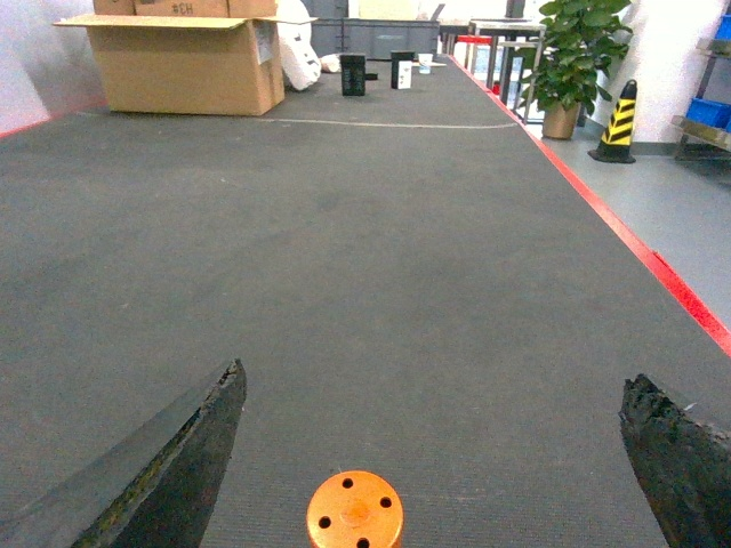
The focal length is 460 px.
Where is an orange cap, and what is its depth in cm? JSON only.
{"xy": [355, 509], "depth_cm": 22.0}
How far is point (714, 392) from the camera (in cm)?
40.2
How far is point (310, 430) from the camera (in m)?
0.35
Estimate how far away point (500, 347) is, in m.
0.45
